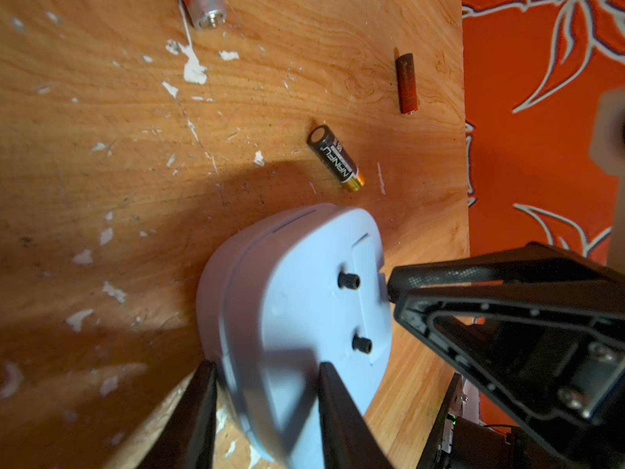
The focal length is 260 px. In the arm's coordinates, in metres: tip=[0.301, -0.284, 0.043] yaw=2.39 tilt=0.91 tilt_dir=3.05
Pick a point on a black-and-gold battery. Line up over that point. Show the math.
Black-and-gold battery: pixel (322, 140)
Spot straight below the gripper: (274, 375)
Error right in the image ≈ 0.053 m
Error up in the image ≈ 0.097 m
Image right, in the arm's axes = (cos(yaw), sin(yaw)) = (cos(2.39), sin(2.39)) = (-0.731, 0.683)
Image up, in the arm's axes = (-sin(yaw), cos(yaw)) = (-0.683, -0.731)
Move = error right * image right + error up * image up = 0.053 * (-0.731, 0.683) + 0.097 * (-0.683, -0.731) = (-0.105, -0.035) m
New position = tip + move = (0.301, -0.284) + (-0.105, -0.035) = (0.196, -0.319) m
Length of the move = sqrt((-0.105)^2 + (-0.035)^2) = 0.111 m
Already lined up (within 0.02 m)? 0.111 >= 0.02, so no
